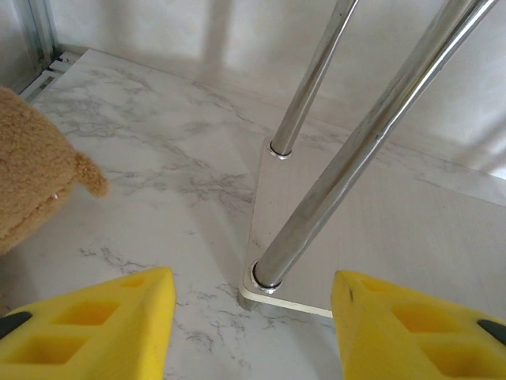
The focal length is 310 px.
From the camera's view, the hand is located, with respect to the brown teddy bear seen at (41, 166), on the right.
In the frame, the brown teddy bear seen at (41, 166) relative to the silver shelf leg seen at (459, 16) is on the left.
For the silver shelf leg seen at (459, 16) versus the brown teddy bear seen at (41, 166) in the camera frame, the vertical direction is up.
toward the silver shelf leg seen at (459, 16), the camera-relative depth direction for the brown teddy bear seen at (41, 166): closer
